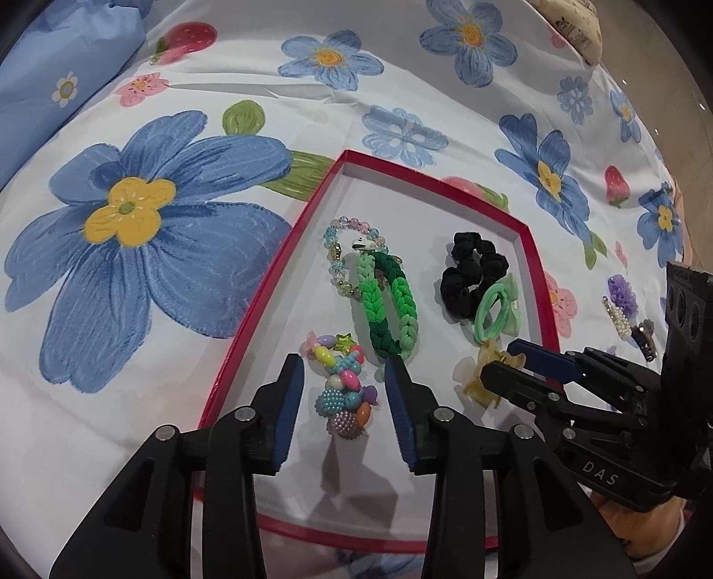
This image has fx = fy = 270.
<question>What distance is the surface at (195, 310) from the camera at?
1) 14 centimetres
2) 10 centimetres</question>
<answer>1)</answer>
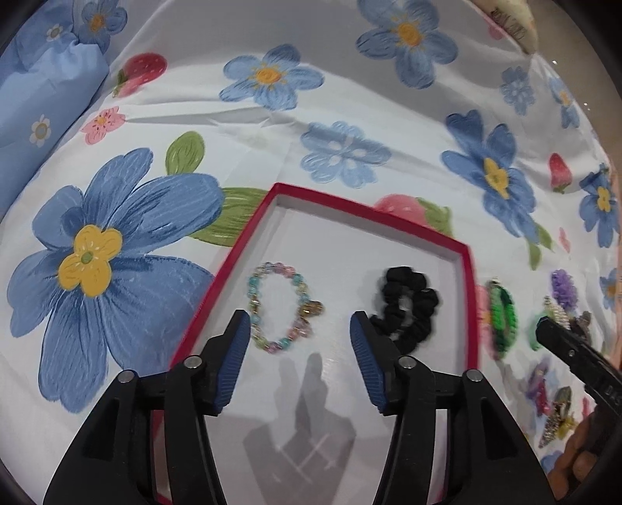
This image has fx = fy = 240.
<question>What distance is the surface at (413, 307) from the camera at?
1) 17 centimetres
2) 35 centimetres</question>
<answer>1)</answer>
